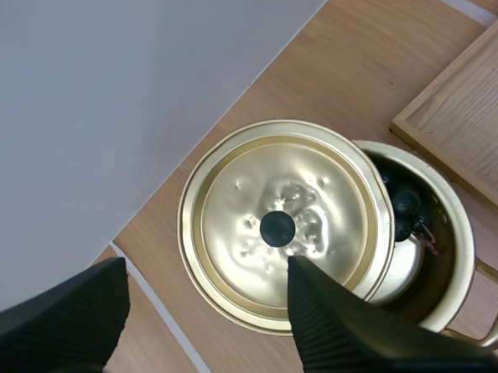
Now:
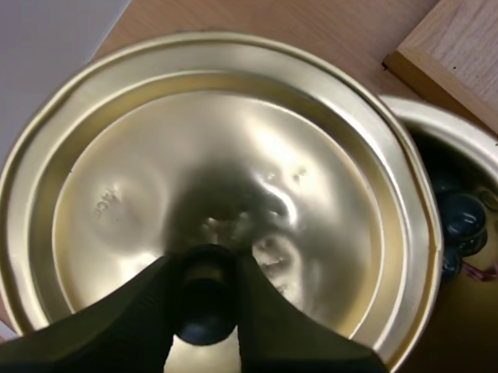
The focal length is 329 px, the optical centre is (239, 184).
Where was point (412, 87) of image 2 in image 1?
[407, 143]
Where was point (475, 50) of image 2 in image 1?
[443, 123]
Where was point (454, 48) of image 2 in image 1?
[431, 121]
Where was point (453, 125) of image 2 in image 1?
[402, 155]
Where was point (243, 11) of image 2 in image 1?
[308, 98]
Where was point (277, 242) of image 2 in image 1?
[311, 207]
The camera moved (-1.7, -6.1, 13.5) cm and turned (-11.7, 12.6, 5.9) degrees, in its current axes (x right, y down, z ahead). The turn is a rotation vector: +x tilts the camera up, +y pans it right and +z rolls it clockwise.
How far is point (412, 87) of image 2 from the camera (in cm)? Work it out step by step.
Same point in image 1: (407, 143)
Lens distortion: small
Corrected for the turn = (407, 143) rotated by (11.7, -12.6, -5.9) degrees = (321, 65)
Disparity in x = 321 − 412 = -91 px
Pixels from centre = 321 − 239 = 82 px
Depth = (focal length × move right − pixels from centre × move ahead) / disparity = (329 × (-1.7) − 82 × 13.5) / (-91) = (-559.3 − 1107) / (-91) = -1666.3 / (-91) = 18.3 cm
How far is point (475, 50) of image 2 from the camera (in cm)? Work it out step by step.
Same point in image 1: (443, 123)
Lens distortion: small
Corrected for the turn = (443, 123) rotated by (11.7, -12.6, -5.9) degrees = (353, 43)
Disparity in x = 353 − 475 = -122 px
Pixels from centre = 353 − 239 = 114 px
Depth = (focal length × move right − pixels from centre × move ahead) / disparity = (329 × (-1.7) − 114 × 13.5) / (-122) = (-559.3 − 1539) / (-122) = -2098.3 / (-122) = 17.2 cm
